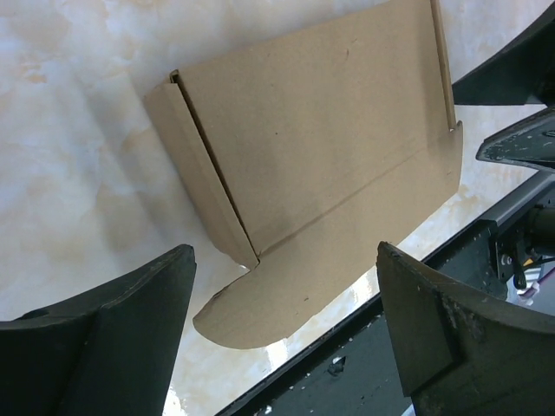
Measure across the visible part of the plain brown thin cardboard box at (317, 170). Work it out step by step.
Actual size ≈ 13.9 cm
Opposite edges: (288, 36), (344, 290)
Size in the image = sqrt((344 - 288)^2 + (290 - 36)^2) = 260 px
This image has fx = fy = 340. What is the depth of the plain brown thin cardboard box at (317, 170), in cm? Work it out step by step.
Distance from the camera = focal length * actual size / size in the image = 340 * 13.9 / 260 = 18.2 cm
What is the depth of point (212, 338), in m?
0.159
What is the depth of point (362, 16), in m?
0.177
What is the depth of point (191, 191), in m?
0.187
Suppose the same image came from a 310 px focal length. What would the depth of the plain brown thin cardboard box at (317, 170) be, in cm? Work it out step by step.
Distance from the camera = focal length * actual size / size in the image = 310 * 13.9 / 260 = 16.6 cm
